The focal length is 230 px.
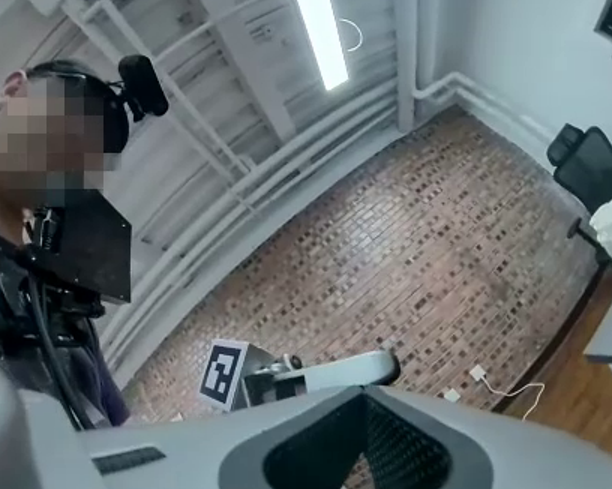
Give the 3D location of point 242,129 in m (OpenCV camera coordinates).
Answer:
(-0.582, -0.992, 1.939)

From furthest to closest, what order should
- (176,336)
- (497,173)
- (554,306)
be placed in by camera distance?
(176,336)
(497,173)
(554,306)

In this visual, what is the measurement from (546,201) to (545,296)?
896 mm

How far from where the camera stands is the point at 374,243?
67.24 inches

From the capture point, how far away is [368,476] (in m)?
1.098

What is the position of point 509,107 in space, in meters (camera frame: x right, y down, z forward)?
(1.638, -1.276, 1.303)

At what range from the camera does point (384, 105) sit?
6.370 feet

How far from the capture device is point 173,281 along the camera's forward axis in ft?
6.792

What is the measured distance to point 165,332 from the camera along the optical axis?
213.5 cm

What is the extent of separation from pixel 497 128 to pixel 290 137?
2052 millimetres

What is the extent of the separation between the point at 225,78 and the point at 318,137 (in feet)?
2.902

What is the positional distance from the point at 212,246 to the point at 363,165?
1581mm

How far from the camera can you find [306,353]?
5.211 ft

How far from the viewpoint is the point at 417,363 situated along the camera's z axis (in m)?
1.284

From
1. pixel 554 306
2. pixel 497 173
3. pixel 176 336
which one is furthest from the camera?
pixel 176 336

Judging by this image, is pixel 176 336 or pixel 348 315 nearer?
pixel 348 315

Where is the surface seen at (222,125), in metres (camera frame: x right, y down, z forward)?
(-0.714, -0.975, 1.816)

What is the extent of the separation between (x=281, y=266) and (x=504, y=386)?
1.978m

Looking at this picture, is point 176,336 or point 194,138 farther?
point 176,336

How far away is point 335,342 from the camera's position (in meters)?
1.543

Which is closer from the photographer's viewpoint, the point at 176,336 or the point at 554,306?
the point at 554,306

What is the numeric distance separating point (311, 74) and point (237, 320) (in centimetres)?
221.9

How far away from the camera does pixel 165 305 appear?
224.6 cm
